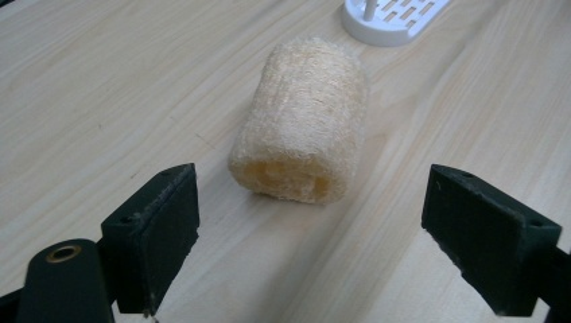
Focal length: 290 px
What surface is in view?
It is a light-coloured surface with a wood-grain pattern.

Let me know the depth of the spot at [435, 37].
23.7 centimeters.

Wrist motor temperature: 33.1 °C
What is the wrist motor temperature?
The wrist motor temperature is 33.1 °C.

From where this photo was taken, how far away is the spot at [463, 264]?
7.8 centimeters.

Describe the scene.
A pale, cylindrical loofah with a fibrous texture lies on a light wood-grain surface. Two dark gripper fingers are open on either side of the view. Part of a white slotted plastic object shows at the top edge.

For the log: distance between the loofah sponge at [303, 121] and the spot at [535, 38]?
23.5 centimeters.

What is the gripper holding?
Nothing.

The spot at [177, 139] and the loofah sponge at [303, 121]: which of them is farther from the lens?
The spot at [177, 139].

